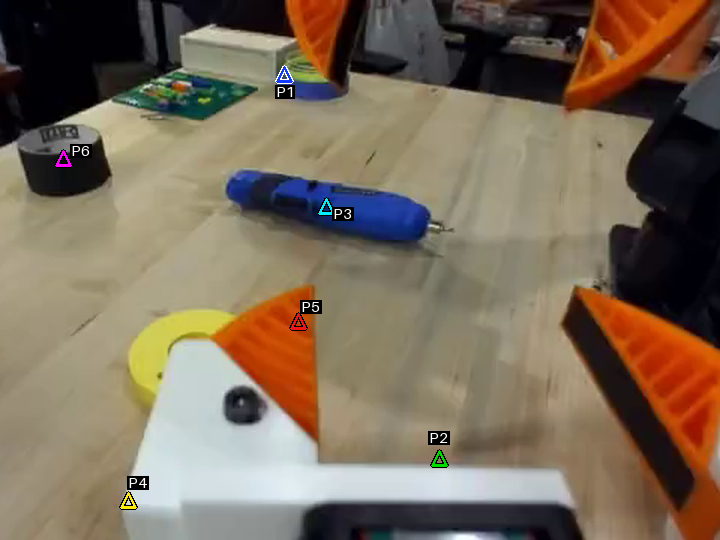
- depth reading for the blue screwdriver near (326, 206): 20.6 inches
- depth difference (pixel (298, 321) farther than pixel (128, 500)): 2.4 inches
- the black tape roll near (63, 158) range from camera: 21.6 inches
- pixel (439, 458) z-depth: 13.4 inches
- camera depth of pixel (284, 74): 34.9 inches
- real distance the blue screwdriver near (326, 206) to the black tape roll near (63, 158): 11.1 inches
